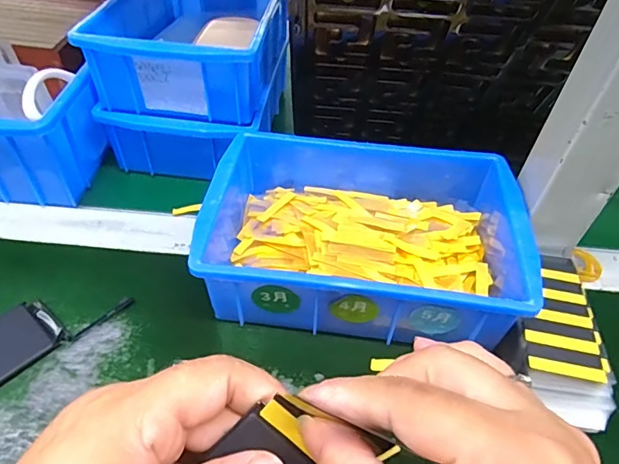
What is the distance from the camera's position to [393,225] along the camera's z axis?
331 millimetres

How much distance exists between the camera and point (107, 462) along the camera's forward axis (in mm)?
131

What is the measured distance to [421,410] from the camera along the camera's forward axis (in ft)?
0.430

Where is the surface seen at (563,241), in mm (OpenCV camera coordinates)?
(169, 6, 306)

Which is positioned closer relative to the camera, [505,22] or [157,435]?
[157,435]

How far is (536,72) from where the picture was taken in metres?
0.321

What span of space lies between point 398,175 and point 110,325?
228mm

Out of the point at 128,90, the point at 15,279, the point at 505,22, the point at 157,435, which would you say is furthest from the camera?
the point at 128,90

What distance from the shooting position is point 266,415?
162 millimetres

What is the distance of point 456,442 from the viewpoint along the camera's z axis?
123mm

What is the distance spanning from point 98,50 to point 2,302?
183 millimetres

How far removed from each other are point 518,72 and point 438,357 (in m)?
0.254

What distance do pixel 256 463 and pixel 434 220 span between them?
0.766 feet

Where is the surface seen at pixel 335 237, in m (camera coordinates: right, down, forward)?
(0.018, 0.004, 0.315)

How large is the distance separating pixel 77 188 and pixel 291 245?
0.609ft

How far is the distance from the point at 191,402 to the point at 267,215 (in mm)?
193

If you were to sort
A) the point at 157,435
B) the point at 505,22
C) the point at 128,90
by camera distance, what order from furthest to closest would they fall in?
1. the point at 128,90
2. the point at 505,22
3. the point at 157,435

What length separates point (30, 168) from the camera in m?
0.347

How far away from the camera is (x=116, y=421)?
0.137 meters

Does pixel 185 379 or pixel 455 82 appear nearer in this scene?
pixel 185 379

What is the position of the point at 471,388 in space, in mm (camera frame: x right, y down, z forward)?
(50, 49, 143)

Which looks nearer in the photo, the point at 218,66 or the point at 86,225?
the point at 218,66

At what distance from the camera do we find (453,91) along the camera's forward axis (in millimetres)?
350
